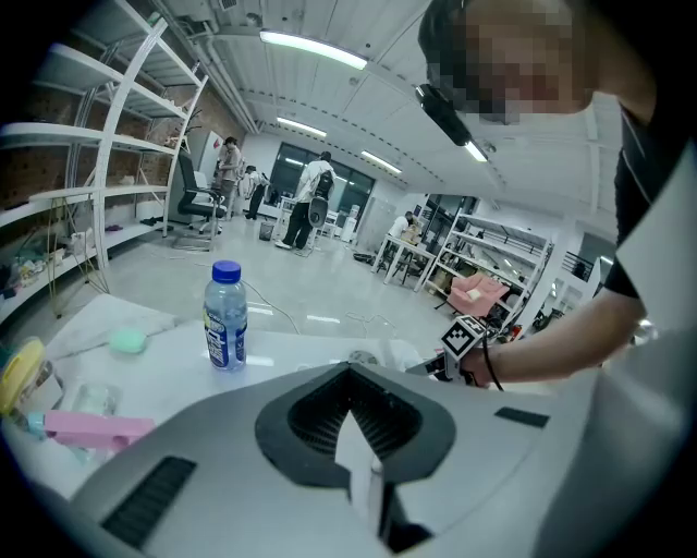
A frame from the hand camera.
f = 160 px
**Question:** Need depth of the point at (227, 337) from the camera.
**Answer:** It's about 0.210 meters away.

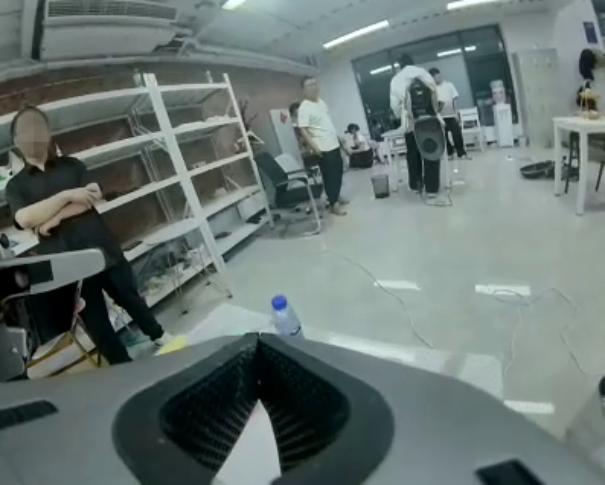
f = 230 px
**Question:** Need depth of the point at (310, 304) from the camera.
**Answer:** It's about 1.522 meters away.

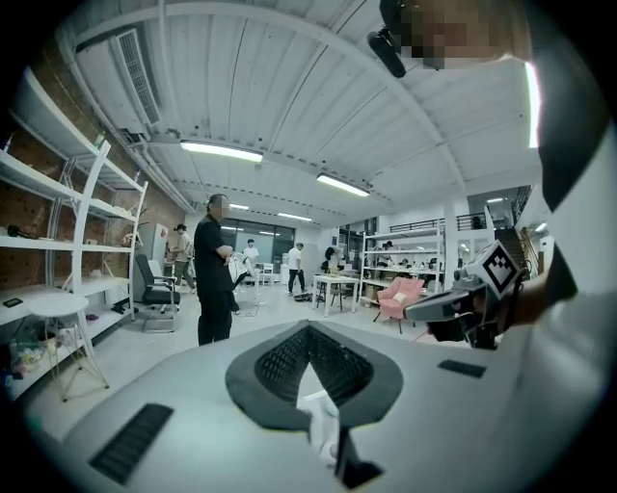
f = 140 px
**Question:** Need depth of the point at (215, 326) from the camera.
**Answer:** It's about 1.024 meters away.

